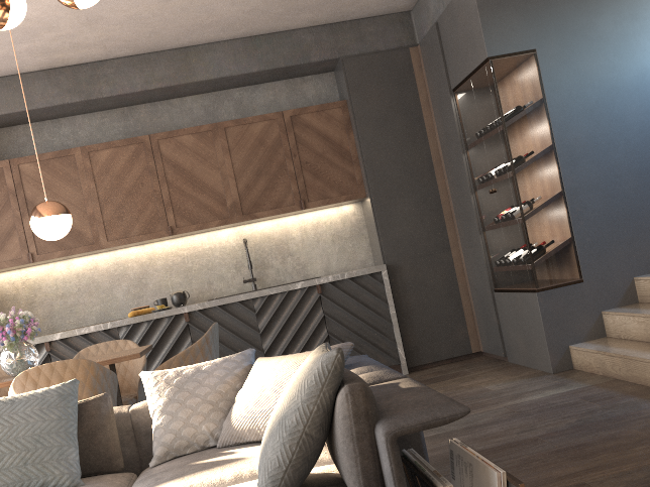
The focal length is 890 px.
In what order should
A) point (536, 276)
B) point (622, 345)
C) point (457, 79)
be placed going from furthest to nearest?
1. point (457, 79)
2. point (536, 276)
3. point (622, 345)

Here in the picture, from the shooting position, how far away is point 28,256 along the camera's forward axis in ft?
24.4

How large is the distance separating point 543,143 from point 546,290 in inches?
39.6

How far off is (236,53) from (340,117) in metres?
1.02

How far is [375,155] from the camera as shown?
7619 mm

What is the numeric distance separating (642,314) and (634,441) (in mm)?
1758

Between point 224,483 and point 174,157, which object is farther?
point 174,157

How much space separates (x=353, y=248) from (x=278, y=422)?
549 cm

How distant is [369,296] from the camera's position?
7493 mm

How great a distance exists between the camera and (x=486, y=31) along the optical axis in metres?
6.02

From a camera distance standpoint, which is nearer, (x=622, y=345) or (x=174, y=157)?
(x=622, y=345)

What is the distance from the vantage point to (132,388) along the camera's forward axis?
20.1ft

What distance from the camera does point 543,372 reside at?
609cm

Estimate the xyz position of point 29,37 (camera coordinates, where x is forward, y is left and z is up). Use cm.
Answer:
(654, 209, 146)

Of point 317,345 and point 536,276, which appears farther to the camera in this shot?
point 317,345

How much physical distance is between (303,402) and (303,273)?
5.47 m

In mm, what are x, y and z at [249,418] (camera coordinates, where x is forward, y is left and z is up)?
(3583, 300, -705)

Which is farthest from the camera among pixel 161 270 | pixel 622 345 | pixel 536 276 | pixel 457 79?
pixel 161 270

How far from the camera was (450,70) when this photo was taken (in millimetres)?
6931

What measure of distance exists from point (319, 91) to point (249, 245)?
1.53 m

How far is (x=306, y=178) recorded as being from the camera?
7713 mm

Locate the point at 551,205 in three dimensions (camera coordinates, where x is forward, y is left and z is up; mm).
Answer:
(6002, -1545, 262)

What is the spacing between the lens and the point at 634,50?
6116 millimetres
